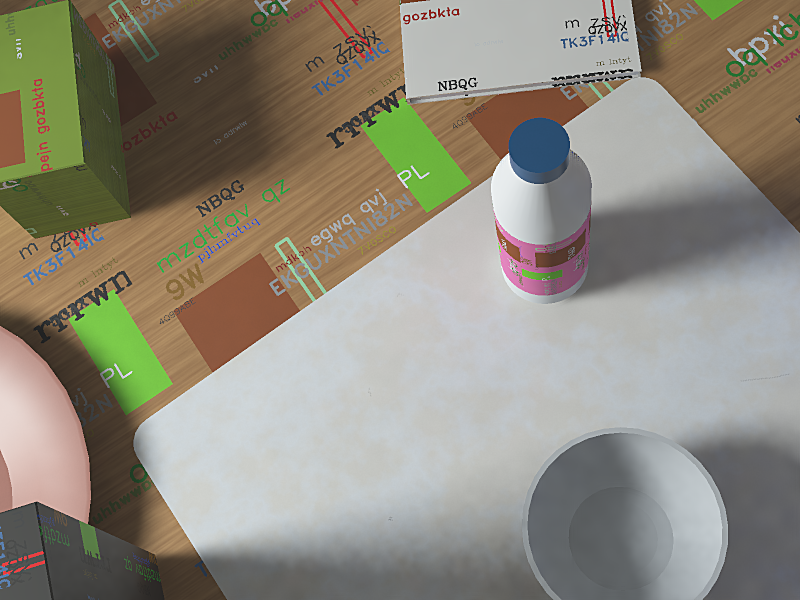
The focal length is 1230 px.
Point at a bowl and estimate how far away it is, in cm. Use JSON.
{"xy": [624, 520], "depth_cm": 69.0}
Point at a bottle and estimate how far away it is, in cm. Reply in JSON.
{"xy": [542, 213], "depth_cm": 62.9}
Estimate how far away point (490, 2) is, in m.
0.808
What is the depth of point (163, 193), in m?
0.802
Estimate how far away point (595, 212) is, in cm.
75.9
